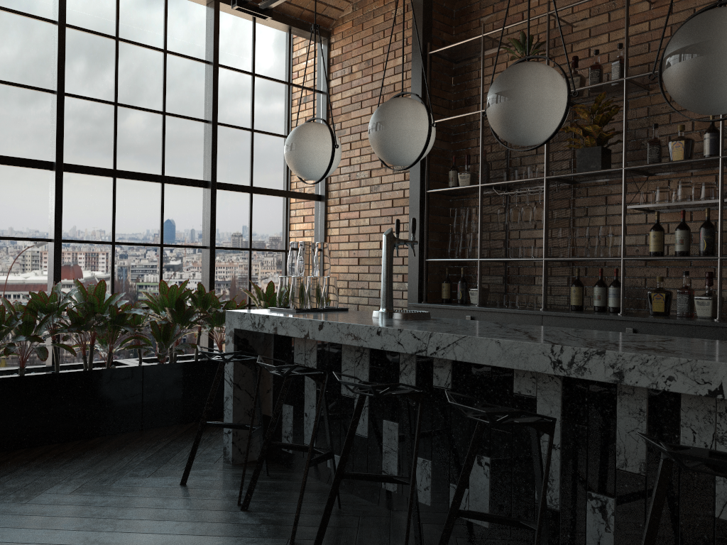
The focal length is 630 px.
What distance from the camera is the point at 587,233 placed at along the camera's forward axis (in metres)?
4.24

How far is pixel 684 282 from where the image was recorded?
3.84 meters

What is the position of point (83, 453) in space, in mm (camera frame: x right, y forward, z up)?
(-1712, 3848, -1109)

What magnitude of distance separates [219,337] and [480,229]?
2.26 m

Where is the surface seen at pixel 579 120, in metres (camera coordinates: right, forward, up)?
(1.58, 4.61, 1.11)

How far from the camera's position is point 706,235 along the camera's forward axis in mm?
3735

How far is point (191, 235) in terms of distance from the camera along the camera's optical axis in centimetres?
529

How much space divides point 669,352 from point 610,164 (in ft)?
8.51

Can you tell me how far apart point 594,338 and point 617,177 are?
237cm

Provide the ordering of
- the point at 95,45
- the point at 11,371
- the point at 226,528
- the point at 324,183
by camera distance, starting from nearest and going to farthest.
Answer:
the point at 226,528
the point at 11,371
the point at 95,45
the point at 324,183

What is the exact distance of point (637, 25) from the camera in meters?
4.30

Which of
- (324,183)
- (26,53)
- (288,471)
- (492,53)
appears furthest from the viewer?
(324,183)

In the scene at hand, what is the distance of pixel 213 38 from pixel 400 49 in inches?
62.8

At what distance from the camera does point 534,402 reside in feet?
7.91

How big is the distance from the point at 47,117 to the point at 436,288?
3270mm

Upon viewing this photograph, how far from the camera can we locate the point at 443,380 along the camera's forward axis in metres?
2.75

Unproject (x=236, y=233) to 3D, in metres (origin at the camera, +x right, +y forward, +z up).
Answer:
(-1.13, 5.58, 0.34)

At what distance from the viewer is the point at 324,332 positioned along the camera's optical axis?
3043 mm

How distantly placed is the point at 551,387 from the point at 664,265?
226 cm

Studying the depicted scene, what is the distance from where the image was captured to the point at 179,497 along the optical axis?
314 cm

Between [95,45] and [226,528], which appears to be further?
[95,45]

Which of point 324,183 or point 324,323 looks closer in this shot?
point 324,323

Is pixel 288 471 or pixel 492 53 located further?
pixel 492 53
